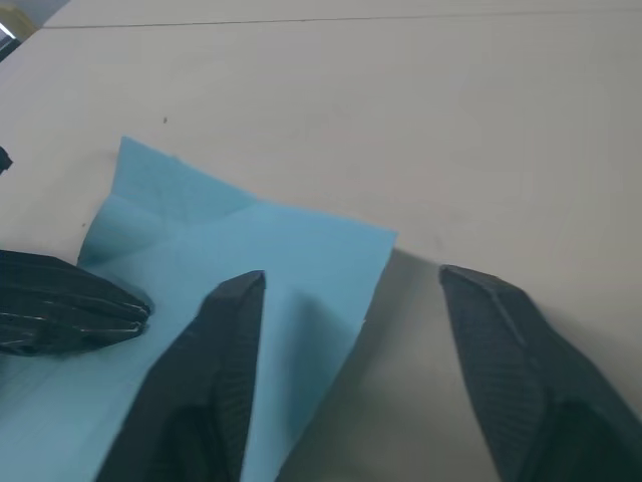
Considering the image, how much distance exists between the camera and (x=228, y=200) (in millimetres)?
156

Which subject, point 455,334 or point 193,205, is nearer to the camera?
point 455,334

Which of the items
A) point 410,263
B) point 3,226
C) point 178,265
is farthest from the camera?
point 3,226

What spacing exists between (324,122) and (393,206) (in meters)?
0.057

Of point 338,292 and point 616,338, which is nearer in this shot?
point 616,338

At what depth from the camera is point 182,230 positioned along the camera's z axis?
0.159 metres

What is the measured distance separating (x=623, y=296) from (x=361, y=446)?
0.064 m

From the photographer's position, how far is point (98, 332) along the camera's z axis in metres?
0.131

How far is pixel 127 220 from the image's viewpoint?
0.168 meters

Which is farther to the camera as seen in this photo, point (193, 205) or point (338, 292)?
point (193, 205)

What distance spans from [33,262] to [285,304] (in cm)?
9.6

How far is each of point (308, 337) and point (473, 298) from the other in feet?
0.143

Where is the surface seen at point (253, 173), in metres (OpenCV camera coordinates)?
(-0.028, -0.026, 0.160)

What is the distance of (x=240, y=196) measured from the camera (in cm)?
15.5

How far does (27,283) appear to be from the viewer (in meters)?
0.132

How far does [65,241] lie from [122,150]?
2.13 inches

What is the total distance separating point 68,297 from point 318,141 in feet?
0.345

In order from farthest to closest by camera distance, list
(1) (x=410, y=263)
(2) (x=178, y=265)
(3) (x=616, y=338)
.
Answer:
1. (2) (x=178, y=265)
2. (1) (x=410, y=263)
3. (3) (x=616, y=338)

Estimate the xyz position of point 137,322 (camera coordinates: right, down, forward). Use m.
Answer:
(-0.065, 0.030, 0.138)

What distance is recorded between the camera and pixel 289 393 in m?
0.098

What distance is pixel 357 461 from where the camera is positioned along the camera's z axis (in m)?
0.080

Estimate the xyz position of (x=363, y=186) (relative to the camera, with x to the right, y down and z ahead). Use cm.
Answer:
(1.4, -1.7, 13.3)

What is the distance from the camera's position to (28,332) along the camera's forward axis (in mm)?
125
